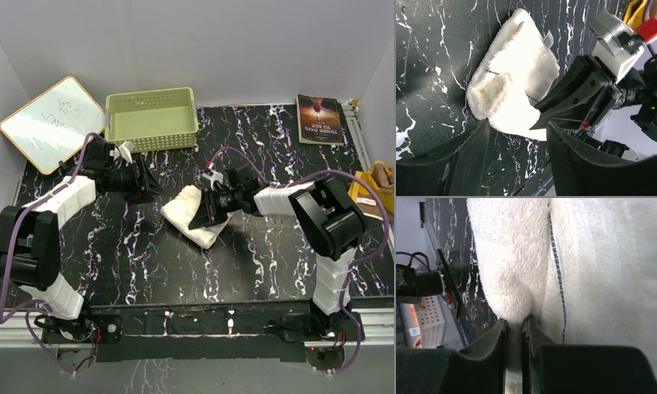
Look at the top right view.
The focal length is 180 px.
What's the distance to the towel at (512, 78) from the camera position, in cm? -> It's about 21.6 cm away.
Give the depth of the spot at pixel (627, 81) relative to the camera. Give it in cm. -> The camera is 25.6 cm from the spot at pixel (627, 81).
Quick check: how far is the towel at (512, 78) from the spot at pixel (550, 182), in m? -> Just about 0.427 m.
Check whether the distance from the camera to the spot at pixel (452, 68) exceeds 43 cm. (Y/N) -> N
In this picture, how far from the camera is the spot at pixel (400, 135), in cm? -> Looks like 16.6 cm.
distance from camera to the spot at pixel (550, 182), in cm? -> Its depth is about 52.7 cm.
